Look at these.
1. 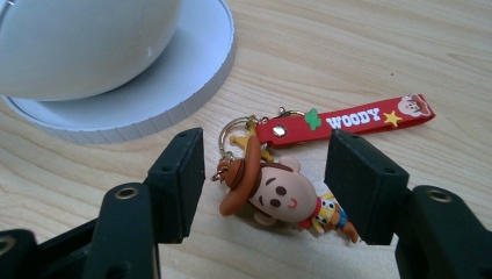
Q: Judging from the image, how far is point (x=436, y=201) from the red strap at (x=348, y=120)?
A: 3.6 inches
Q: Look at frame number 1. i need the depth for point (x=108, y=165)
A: 5.9 inches
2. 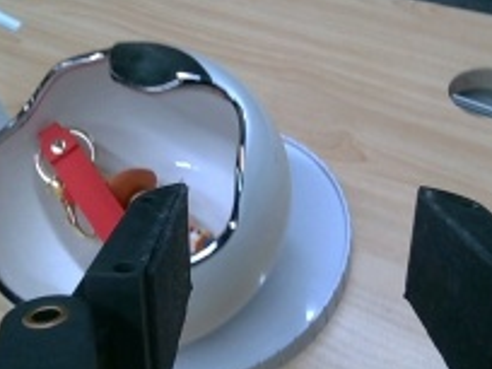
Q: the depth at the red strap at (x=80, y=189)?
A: 9.7 inches
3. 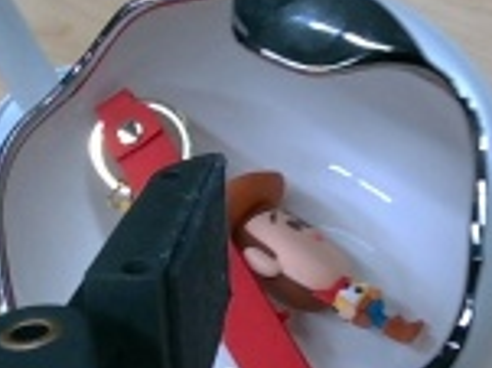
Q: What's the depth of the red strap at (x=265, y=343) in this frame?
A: 7.7 inches
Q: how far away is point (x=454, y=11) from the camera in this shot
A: 12.1 inches
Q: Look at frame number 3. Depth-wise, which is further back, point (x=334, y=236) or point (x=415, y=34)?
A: point (x=334, y=236)
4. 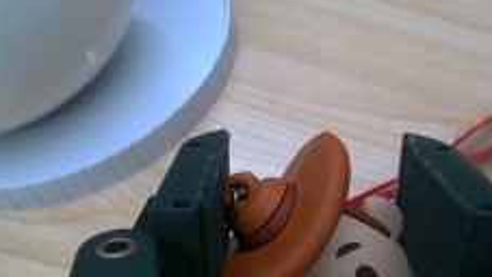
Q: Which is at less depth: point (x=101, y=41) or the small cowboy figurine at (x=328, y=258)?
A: the small cowboy figurine at (x=328, y=258)
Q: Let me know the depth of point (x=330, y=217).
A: 3.4 inches
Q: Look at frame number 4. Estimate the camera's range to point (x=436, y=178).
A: 3.2 inches
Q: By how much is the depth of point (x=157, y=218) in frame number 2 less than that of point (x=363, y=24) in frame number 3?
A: 2.1 inches
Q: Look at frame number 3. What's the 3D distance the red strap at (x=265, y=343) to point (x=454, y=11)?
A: 7.4 inches
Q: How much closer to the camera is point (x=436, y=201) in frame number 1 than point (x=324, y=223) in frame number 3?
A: 5.9 inches
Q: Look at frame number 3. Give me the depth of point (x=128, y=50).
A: 7.9 inches
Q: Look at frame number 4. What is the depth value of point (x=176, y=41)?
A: 8.3 inches
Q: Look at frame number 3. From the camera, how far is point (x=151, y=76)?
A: 8.2 inches
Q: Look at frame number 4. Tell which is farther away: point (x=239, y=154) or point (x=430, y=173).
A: point (x=239, y=154)
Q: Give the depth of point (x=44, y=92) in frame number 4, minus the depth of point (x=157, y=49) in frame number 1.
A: 0.9 inches
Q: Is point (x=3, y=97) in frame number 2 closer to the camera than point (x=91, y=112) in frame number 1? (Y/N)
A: N
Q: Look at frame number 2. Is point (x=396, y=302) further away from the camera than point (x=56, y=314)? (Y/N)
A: Y
